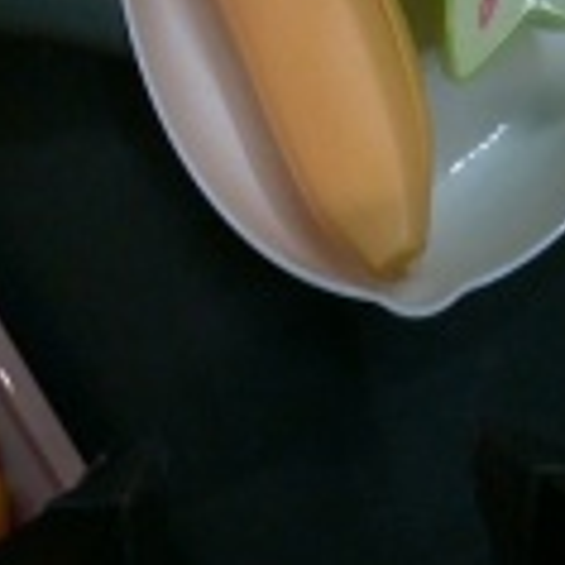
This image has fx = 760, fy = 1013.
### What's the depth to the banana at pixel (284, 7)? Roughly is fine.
15 cm

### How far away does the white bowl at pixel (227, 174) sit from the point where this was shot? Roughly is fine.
15 cm

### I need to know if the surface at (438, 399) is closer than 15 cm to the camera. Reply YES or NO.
NO

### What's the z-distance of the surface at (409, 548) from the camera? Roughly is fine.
19 cm

